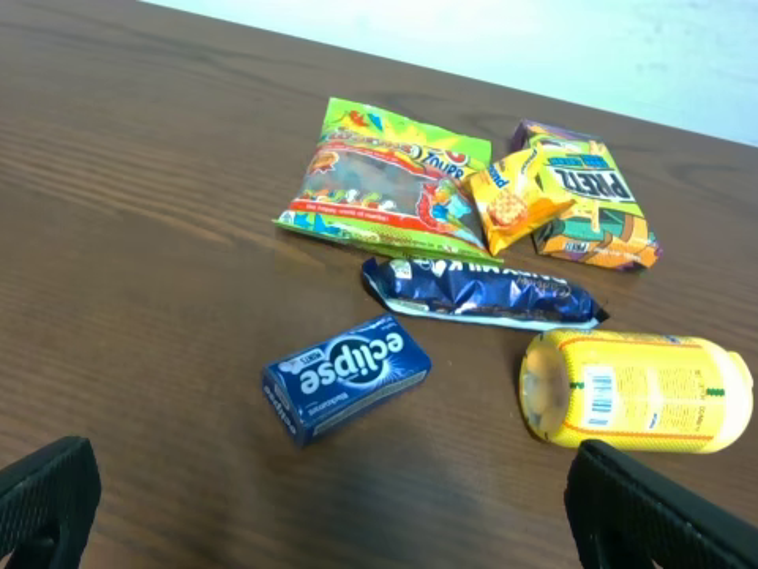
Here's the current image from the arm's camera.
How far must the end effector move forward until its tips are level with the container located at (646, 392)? 11.3cm
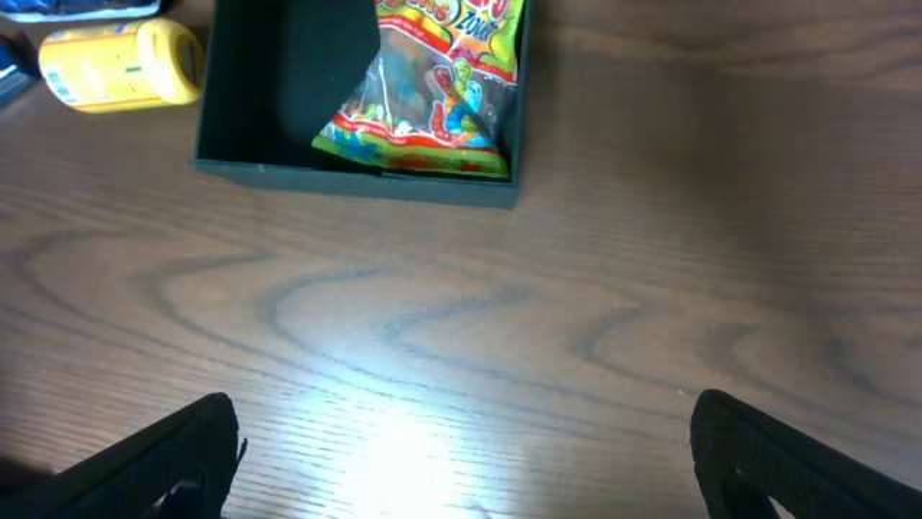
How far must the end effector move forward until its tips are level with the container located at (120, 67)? 26.3cm
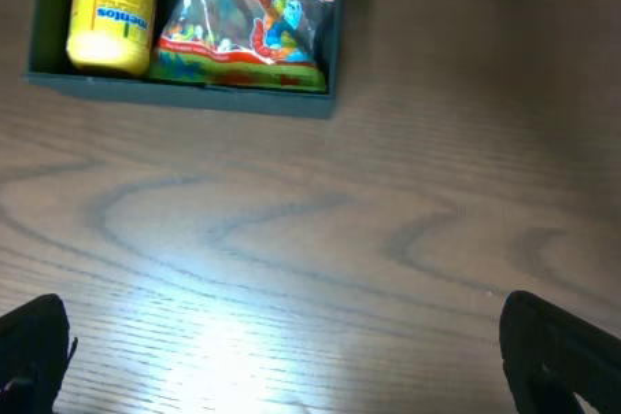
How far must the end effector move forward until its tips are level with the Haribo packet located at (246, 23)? 25.5cm
